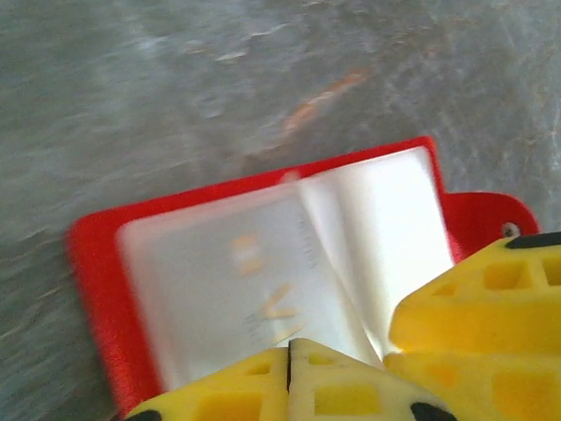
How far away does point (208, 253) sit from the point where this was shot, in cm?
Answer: Estimated at 11.0 centimeters.
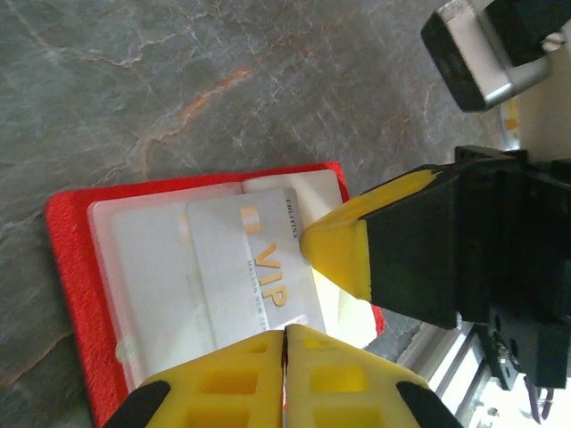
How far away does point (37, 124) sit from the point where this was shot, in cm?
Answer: Estimated at 11.5 centimeters.
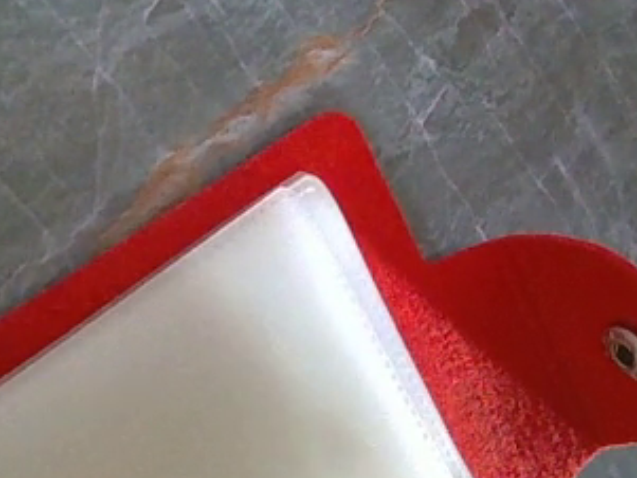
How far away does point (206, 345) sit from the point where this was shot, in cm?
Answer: Estimated at 10.0 centimeters.
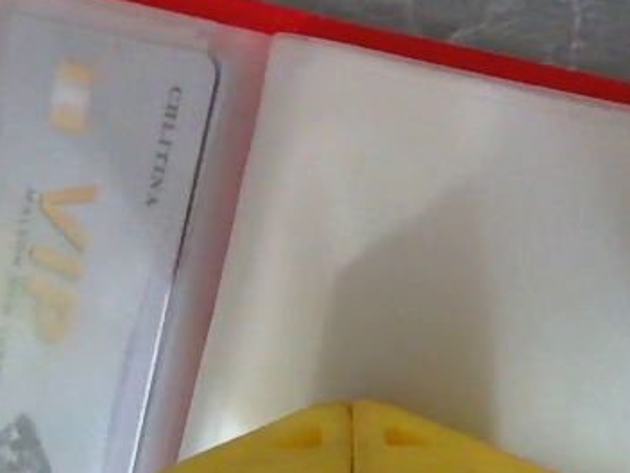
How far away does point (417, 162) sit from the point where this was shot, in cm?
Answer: Estimated at 8.7 centimeters.
